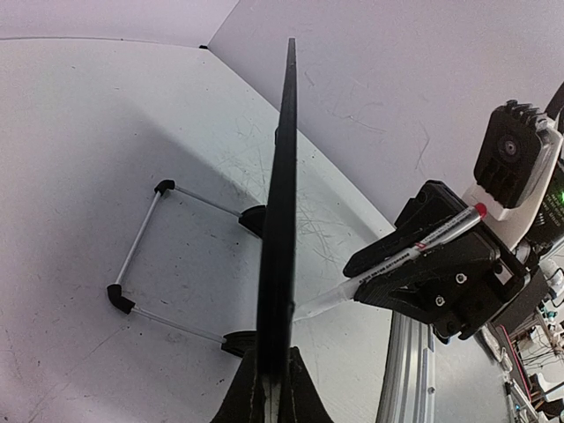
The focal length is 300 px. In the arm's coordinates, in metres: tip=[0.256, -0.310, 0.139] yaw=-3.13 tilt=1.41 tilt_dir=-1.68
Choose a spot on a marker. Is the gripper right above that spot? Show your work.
Marker: pixel (467, 219)
Going straight down, the gripper lands at: (154, 414)
Offset right in the picture ≈ 0.086 m
Offset up in the picture ≈ 0.069 m
Picture right, in the arm's axes = (cos(yaw), sin(yaw)) = (cos(-3.13), sin(-3.13)) = (-1.000, -0.012)
Picture up, in the arm's axes = (-sin(yaw), cos(yaw)) = (0.012, -1.000)
Move = offset right × picture right + offset up × picture up = 0.086 × (-1.000, -0.012) + 0.069 × (0.012, -1.000) = (-0.085, -0.070) m
Target = tip + move = (0.256, -0.310) + (-0.085, -0.070) = (0.171, -0.380) m
Length of the move = √((-0.085)² + (-0.070)²) = 0.110 m
Lined up (within 0.02 m)? 0.110 ≥ 0.02, so no
